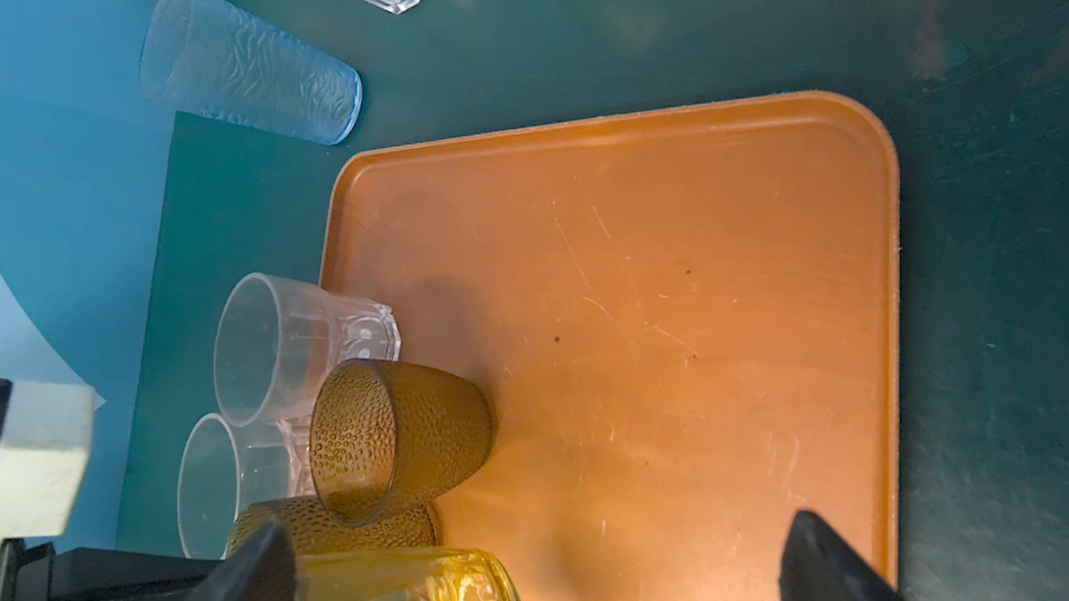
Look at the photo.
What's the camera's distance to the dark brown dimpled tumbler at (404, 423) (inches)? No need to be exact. 11 in
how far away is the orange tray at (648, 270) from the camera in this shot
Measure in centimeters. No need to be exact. 29 cm
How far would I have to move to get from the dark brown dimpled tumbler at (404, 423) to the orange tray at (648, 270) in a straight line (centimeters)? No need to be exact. 13 cm
